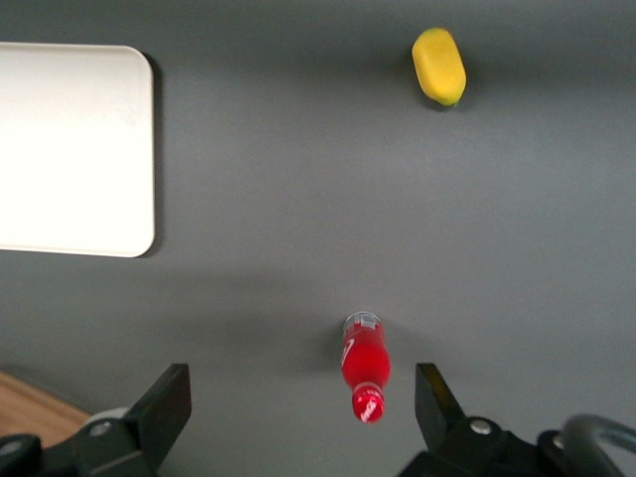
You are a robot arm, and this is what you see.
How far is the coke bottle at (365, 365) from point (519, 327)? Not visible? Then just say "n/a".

About 9.9 inches.

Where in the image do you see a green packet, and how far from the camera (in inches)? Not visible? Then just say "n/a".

n/a

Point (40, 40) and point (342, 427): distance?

About 25.7 inches.

